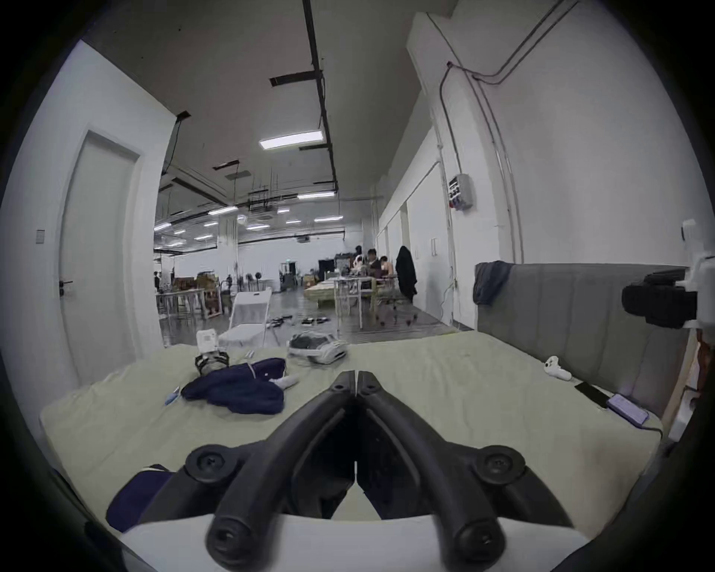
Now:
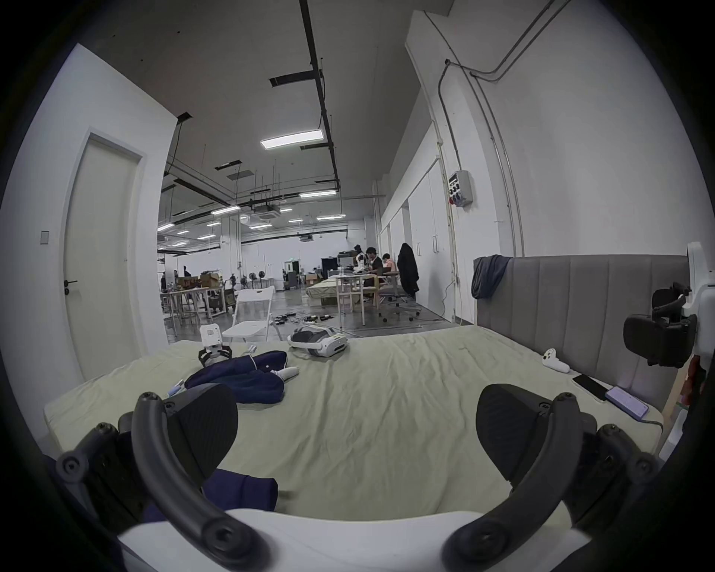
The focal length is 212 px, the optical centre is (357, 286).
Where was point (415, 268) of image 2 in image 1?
[413, 271]
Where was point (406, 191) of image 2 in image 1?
[404, 193]
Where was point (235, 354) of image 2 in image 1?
[232, 361]
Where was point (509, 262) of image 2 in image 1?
[512, 268]
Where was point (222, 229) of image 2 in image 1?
[219, 229]
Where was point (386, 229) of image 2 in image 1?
[384, 231]
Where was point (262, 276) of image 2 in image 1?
[258, 278]
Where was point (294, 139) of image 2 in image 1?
[293, 140]
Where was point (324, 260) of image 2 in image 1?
[321, 262]
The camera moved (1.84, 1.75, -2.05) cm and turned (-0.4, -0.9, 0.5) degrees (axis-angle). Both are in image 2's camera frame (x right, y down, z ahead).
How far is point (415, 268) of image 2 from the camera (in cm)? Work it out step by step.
Same point in image 1: (413, 271)
Lens distortion: small
With the camera's turn undone = (413, 271) rotated by (0.4, 0.9, -0.5) degrees = (416, 269)
Shift in x = 416 - 415 = 1 px, too small to triangulate
Depth by eye ≈ 314.2 cm
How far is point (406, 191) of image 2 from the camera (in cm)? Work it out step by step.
Same point in image 1: (404, 193)
Lens distortion: too large to triangulate
Depth by eye ≈ 448.4 cm
